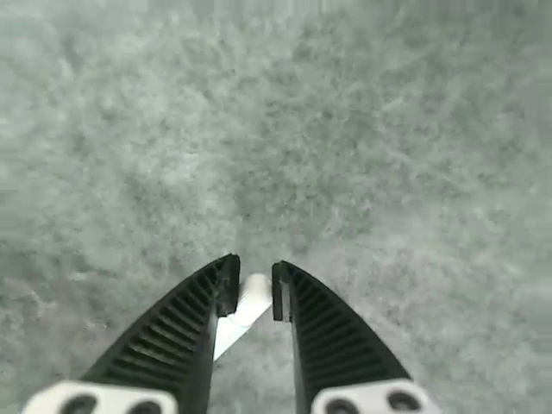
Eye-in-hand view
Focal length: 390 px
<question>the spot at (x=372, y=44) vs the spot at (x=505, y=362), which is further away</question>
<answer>The spot at (x=505, y=362).</answer>
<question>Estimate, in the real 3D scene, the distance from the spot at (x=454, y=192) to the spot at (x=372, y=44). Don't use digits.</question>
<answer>Five centimetres.</answer>
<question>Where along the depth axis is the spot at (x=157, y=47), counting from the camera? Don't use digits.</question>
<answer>Twelve centimetres.</answer>
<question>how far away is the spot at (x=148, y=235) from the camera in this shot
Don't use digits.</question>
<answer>Fourteen centimetres.</answer>
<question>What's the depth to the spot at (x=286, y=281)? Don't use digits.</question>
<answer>Twelve centimetres.</answer>
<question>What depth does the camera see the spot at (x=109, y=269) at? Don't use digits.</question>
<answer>Fourteen centimetres.</answer>
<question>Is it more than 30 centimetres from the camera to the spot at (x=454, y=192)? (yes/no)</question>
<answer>No.</answer>
